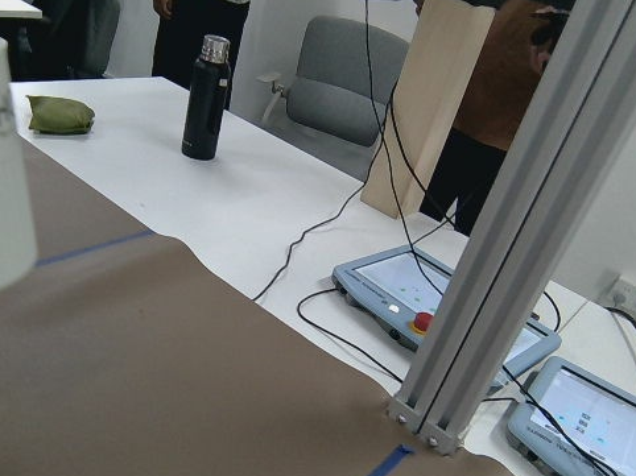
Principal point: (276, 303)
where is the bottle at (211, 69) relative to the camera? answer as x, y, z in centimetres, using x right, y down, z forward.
(-11.9, -43.5, 113.0)
